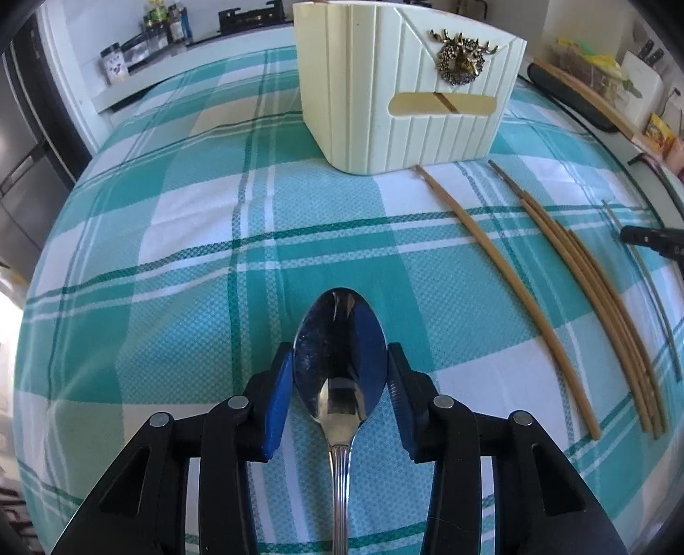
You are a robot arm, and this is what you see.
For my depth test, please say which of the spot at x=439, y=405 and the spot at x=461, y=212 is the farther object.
The spot at x=461, y=212.
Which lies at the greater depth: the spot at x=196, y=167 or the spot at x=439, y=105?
The spot at x=196, y=167.
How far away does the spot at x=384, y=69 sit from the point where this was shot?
120 mm.
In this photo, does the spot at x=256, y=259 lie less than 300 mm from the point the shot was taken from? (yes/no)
Yes.
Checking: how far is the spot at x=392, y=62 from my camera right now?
117 mm.
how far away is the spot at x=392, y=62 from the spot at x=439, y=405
167 mm.
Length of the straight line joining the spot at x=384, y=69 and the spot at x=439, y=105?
53 mm.
